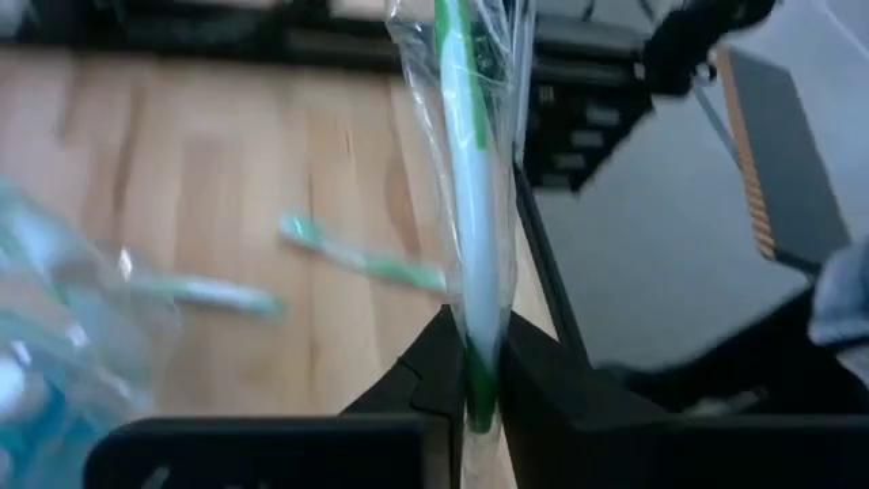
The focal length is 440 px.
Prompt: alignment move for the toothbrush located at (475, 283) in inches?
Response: 0.1 in left, 0.7 in up

